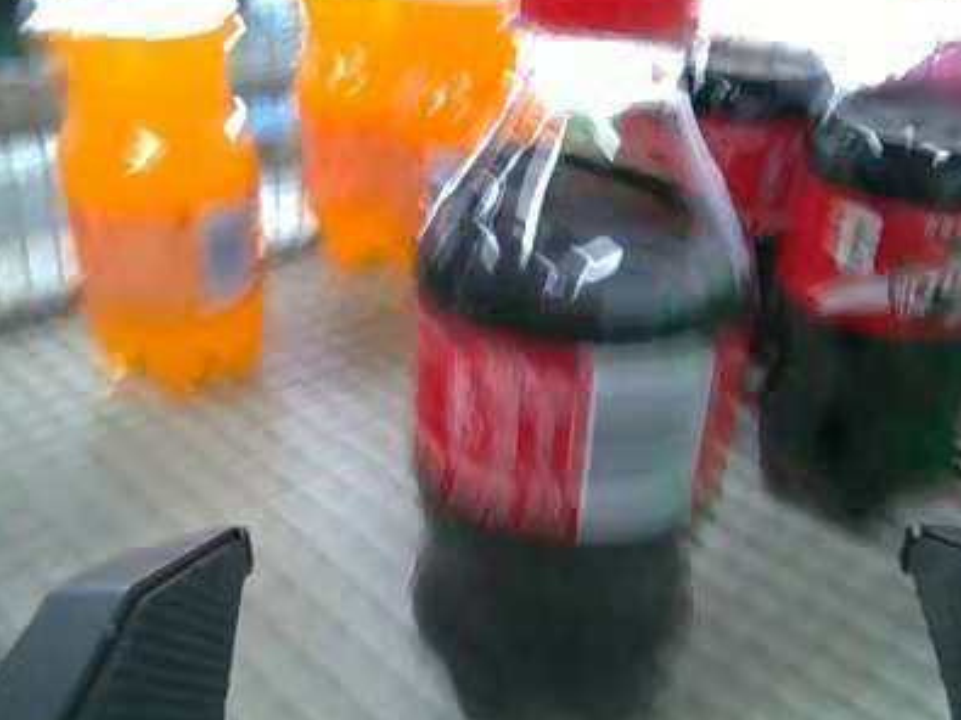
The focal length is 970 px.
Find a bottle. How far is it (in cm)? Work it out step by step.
Location: (585, 263)
Edge pixels: (418, 323), (744, 328)
Size in pixels = sqrt((744 - 418)^2 + (328 - 323)^2) = 326 px
True size ≈ 6.1 cm
Depth = focal length * true size / size in pixels = 970 * 6.1 / 326 = 18.2 cm
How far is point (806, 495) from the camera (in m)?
0.281
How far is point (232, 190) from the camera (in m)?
0.310
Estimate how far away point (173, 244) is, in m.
0.302
